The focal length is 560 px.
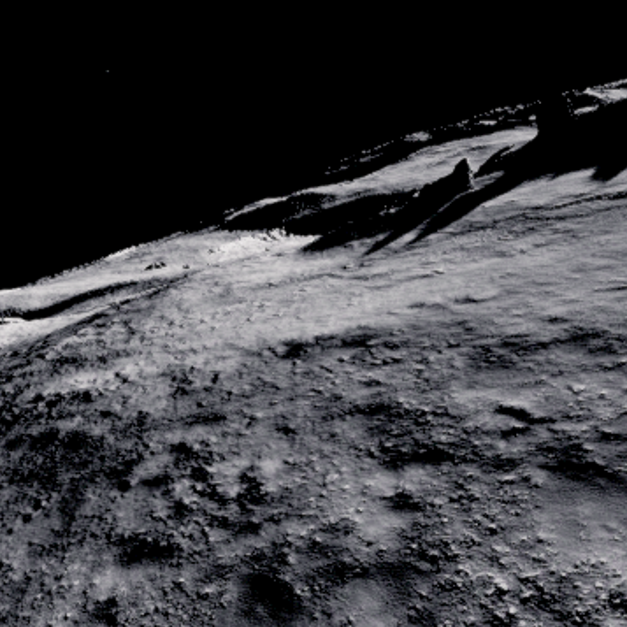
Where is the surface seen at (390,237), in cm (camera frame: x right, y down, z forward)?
(450, -436, 3138)

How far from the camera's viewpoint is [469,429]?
8.78m

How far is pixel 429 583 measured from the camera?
6324 millimetres

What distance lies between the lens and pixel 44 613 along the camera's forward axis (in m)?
8.64

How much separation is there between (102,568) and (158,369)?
9.40 meters

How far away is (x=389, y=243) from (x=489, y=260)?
11.6m

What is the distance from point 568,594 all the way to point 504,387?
14.6ft

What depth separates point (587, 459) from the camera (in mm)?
7035

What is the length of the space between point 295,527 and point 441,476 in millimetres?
2137

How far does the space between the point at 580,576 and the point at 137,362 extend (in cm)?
1659

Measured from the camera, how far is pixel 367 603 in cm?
646

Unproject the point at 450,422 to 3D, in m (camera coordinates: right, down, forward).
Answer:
(2.28, 1.75, 9.19)

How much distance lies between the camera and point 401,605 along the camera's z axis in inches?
246

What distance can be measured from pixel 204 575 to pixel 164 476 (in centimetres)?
331

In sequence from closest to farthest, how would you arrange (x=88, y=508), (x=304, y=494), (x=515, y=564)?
1. (x=515, y=564)
2. (x=304, y=494)
3. (x=88, y=508)

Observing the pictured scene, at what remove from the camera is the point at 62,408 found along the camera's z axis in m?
17.4

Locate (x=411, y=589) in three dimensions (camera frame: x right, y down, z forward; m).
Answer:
(1.11, 2.97, 6.37)

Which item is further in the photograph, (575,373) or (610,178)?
(610,178)

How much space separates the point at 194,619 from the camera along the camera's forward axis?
741 cm

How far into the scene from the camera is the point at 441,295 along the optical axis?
1635 cm

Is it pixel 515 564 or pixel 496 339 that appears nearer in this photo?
pixel 515 564

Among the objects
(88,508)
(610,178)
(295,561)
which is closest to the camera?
(295,561)

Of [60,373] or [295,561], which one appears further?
[60,373]
